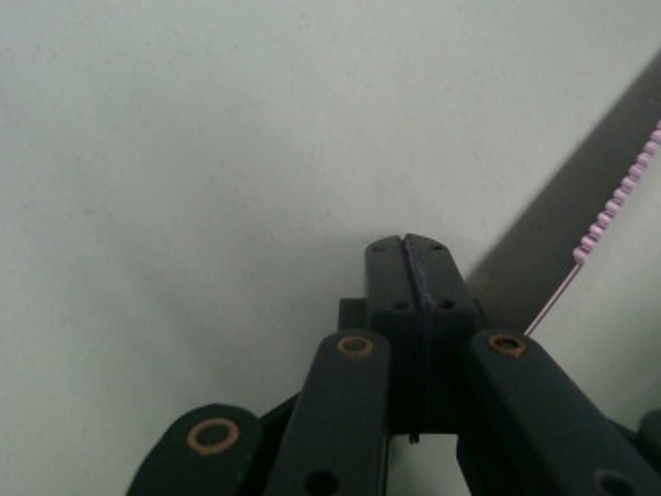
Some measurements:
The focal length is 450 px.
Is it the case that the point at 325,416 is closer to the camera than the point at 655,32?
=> Yes
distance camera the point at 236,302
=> About 0.118 m
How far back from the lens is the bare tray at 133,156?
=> About 0.124 m
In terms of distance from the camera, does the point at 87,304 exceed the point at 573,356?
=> Yes
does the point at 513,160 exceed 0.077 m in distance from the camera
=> Yes
